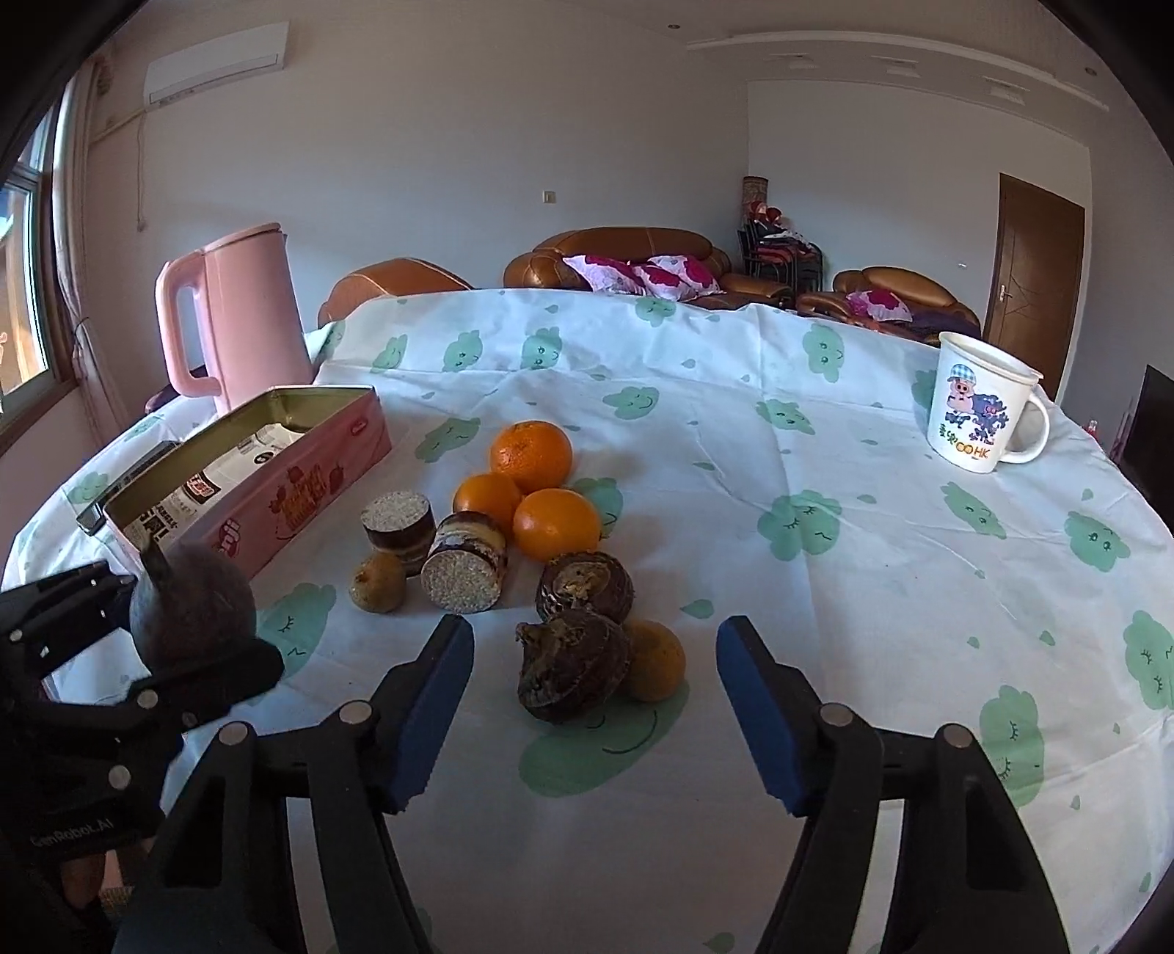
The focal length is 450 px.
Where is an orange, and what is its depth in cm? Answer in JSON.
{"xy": [532, 452], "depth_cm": 23.7}
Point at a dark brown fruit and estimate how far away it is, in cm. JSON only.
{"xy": [577, 654], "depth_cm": 12.8}
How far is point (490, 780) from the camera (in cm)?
12.3
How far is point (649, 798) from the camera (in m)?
0.118
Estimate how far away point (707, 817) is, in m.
0.110
